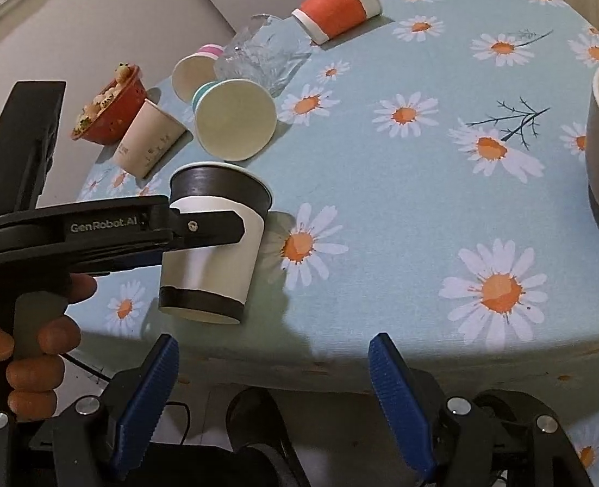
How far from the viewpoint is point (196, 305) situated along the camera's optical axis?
0.180 meters

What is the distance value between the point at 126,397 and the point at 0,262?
0.075 m

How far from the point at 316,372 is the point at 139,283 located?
189 millimetres

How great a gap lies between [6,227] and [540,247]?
0.824 ft

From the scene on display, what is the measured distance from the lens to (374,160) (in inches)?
9.18

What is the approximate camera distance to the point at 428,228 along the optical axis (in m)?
0.189

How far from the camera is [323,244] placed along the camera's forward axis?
219 millimetres

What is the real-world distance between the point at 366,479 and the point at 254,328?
1.471 ft

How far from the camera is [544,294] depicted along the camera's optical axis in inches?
5.42

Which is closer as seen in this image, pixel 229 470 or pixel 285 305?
pixel 285 305

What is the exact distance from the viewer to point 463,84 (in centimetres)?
22.7

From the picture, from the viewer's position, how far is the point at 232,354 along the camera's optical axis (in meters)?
0.217

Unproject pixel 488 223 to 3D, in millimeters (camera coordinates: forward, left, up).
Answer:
(171, -110, 12)

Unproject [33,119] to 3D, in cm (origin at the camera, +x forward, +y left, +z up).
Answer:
(11.4, 12.6, 6.2)

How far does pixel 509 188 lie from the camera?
174 mm

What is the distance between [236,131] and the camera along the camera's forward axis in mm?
282

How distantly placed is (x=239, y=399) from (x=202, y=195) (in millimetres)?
540

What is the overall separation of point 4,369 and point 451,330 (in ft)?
0.739

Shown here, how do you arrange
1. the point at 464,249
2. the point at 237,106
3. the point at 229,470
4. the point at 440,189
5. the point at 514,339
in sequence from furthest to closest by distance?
the point at 229,470 → the point at 237,106 → the point at 440,189 → the point at 464,249 → the point at 514,339

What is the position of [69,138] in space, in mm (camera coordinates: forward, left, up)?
(730, 628, 300)

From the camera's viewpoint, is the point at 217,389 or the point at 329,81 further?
the point at 217,389

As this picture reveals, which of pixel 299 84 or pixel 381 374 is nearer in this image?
pixel 381 374

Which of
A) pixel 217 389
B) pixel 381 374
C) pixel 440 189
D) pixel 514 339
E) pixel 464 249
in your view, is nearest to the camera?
pixel 381 374
